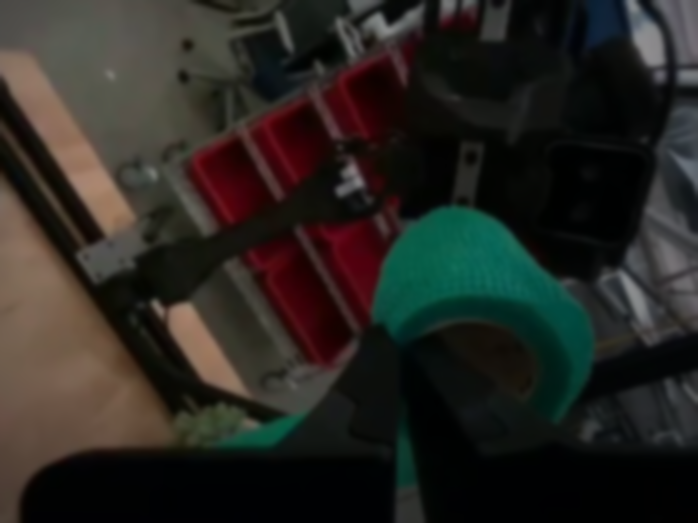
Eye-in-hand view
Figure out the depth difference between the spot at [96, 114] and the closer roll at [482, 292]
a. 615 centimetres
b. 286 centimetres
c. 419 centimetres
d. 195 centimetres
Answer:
d. 195 centimetres
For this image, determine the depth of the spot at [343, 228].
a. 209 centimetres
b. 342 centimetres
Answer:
a. 209 centimetres
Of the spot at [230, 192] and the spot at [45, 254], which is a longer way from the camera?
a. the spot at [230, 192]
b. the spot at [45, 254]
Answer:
a. the spot at [230, 192]
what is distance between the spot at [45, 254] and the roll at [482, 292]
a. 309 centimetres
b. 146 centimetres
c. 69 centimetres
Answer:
c. 69 centimetres
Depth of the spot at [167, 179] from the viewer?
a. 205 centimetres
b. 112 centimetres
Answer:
a. 205 centimetres
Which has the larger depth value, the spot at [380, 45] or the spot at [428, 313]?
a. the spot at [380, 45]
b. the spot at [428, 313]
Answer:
a. the spot at [380, 45]
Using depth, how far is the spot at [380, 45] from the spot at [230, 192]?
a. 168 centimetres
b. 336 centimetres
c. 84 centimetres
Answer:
c. 84 centimetres
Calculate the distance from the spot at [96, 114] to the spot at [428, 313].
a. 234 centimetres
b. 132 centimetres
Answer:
a. 234 centimetres
